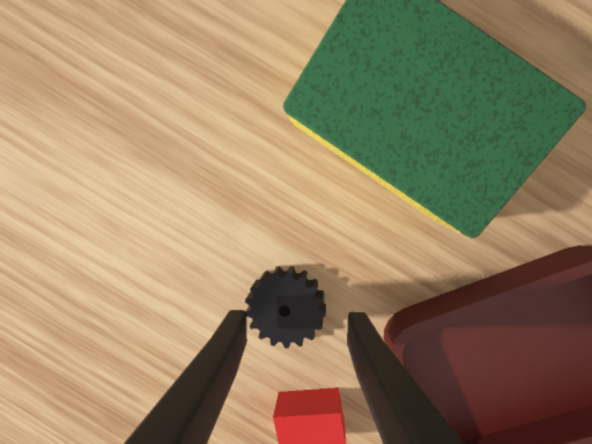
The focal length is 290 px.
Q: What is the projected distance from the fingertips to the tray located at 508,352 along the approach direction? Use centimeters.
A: Approx. 0.9 centimetres.
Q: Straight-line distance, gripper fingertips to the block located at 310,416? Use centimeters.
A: 5.7 centimetres.
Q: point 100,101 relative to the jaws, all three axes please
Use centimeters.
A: 11.3 centimetres left, 12.2 centimetres up and 3.1 centimetres forward, relative to the hand.
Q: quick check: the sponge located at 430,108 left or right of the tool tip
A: I'm going with right.
